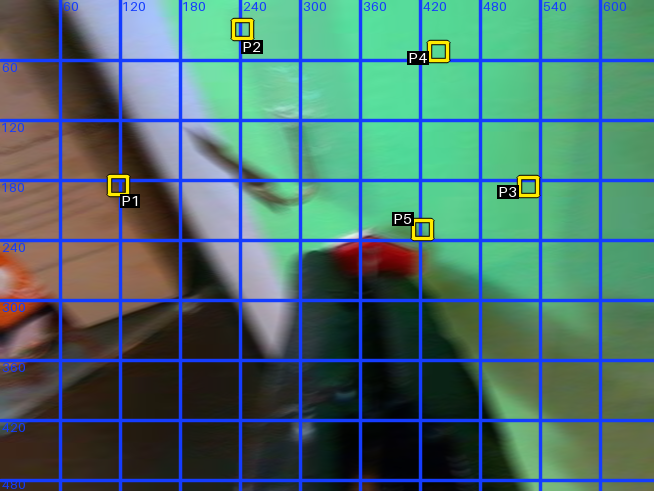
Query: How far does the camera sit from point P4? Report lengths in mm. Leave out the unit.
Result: 68
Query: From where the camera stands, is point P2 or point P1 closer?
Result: point P2
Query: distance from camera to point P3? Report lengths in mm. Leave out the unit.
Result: 68
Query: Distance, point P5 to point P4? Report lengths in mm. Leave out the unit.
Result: 40
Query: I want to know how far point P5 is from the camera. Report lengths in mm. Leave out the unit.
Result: 96
